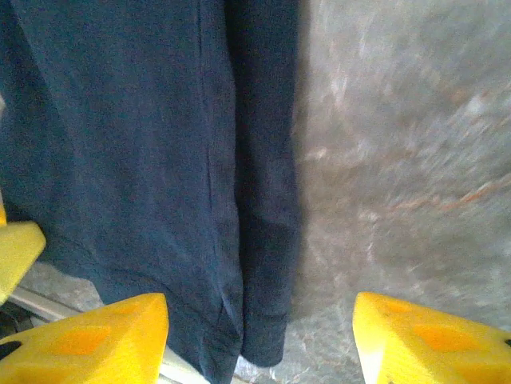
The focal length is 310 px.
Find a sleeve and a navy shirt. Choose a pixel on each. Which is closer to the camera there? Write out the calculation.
Sleeve: at (261, 27), depth ≈ 9.4 cm
Navy shirt: at (146, 154), depth ≈ 13.2 cm
Compare the depths: 9.4 < 13.2
Closer: sleeve
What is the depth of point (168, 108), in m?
0.12
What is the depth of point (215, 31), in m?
0.10
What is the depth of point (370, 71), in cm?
8.7
